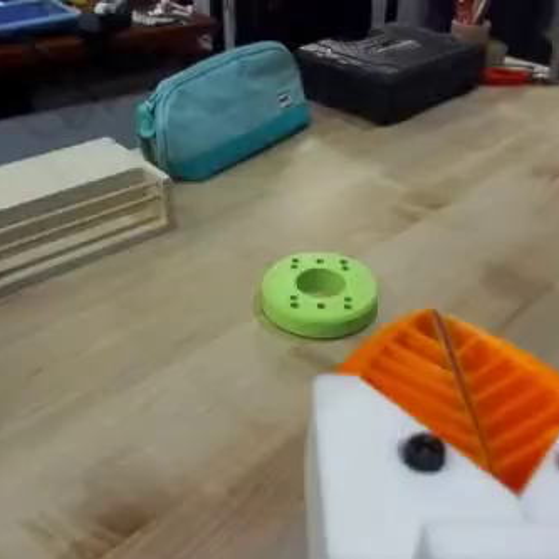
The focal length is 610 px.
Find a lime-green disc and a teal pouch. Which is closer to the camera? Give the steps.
Lime-green disc: pixel (318, 286), depth ≈ 47.8 cm
Teal pouch: pixel (229, 106), depth ≈ 64.3 cm
Depths: 47.8 < 64.3
Closer to the camera: lime-green disc
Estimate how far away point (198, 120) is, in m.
0.617
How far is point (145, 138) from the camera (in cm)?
60.8
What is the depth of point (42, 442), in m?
0.361
